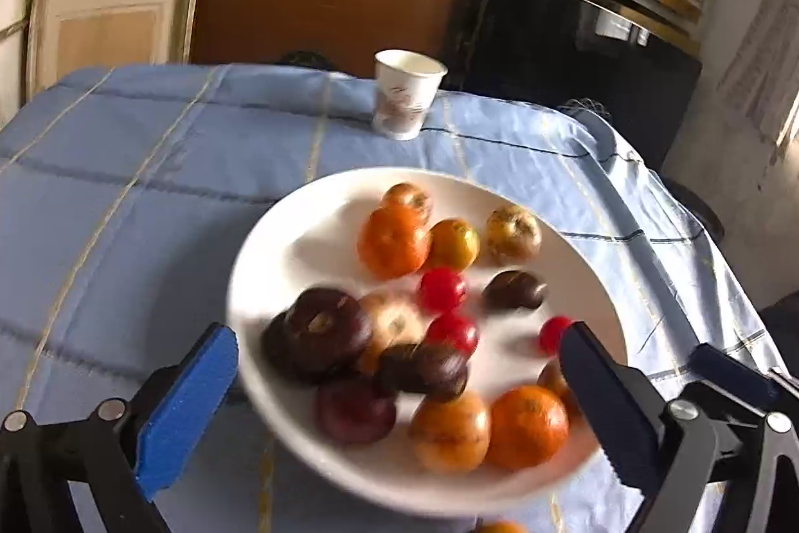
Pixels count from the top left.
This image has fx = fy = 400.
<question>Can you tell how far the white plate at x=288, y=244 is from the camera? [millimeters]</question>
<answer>Estimated at 253 mm.</answer>
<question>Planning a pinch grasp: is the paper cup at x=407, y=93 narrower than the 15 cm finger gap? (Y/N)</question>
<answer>Y</answer>
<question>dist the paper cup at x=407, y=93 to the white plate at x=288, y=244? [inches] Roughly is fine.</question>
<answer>It's about 9 in.</answer>
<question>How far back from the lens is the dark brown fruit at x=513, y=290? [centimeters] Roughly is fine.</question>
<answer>It's 26 cm away.</answer>
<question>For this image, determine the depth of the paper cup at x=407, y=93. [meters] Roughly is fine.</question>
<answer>Somewhere near 0.39 m.</answer>
